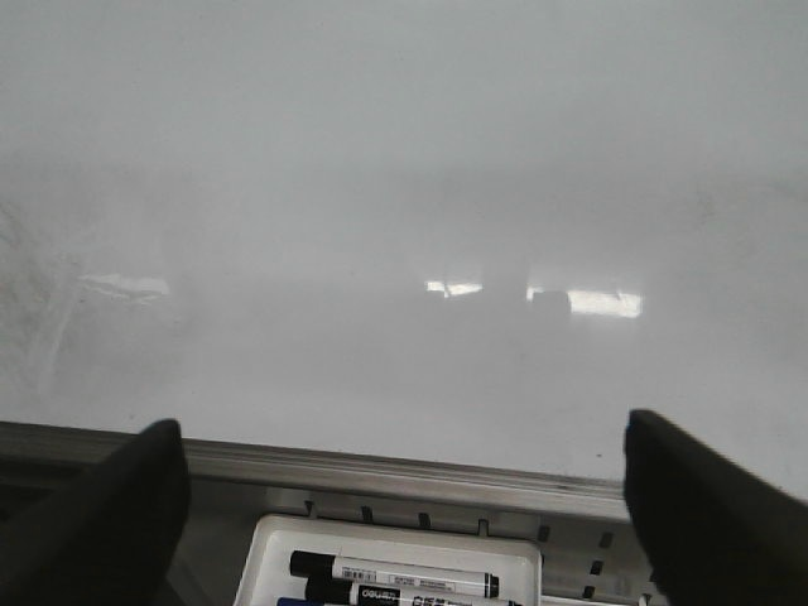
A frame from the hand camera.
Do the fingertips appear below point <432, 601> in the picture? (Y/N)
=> N
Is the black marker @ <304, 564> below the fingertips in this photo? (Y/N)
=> Y
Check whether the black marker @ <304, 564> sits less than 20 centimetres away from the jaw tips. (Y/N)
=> N
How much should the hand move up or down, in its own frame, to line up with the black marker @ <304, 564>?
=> 26.0 centimetres down
